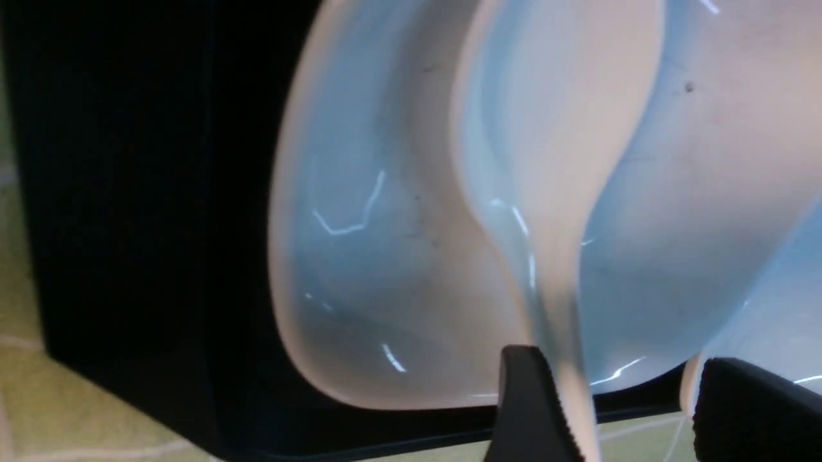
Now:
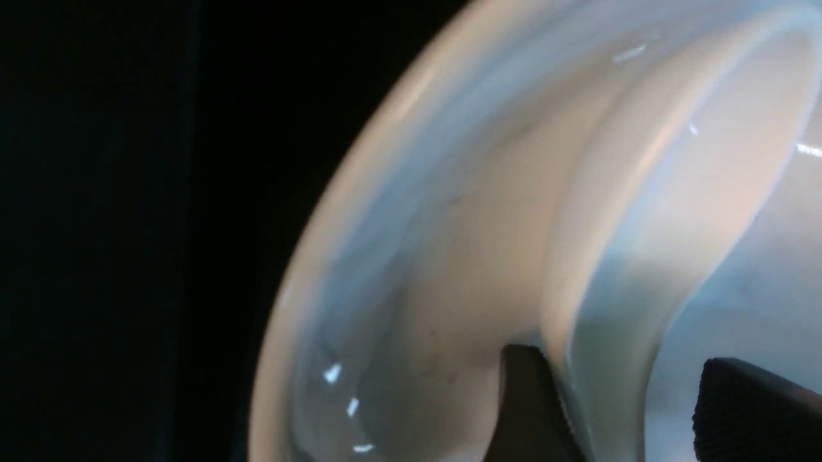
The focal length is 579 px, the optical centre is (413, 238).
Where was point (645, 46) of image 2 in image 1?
out of view
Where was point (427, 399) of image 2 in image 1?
[420, 265]
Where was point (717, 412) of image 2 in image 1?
on the gripper
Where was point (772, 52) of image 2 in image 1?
out of view
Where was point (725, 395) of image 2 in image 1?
on the gripper
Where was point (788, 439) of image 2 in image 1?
on the gripper
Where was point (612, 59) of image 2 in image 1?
out of view
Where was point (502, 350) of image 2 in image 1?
on the gripper
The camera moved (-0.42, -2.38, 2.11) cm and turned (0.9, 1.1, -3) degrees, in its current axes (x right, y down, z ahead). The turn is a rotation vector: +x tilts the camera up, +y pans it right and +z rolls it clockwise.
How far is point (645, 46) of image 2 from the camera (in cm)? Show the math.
Same point in image 1: out of view, so can't triangulate
Estimated depth ~ 10.1 cm
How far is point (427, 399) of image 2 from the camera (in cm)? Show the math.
Same point in image 1: (420, 265)
Lens distortion: small
With the camera's turn undone = (420, 265) rotated by (-0.9, -1.1, 3) degrees = (407, 274)
Shift in y = 274 - 399 = -125 px
Pixels from centre = 274 - 238 = 36 px
Depth = (focal length * move down - pixels from centre * move ahead) / shift = (579 * (-2.38) - 36 * 2.11) / (-125) = (-1378.02 - 75.96) / (-125) = -1453.98 / (-125) = 11.6 cm
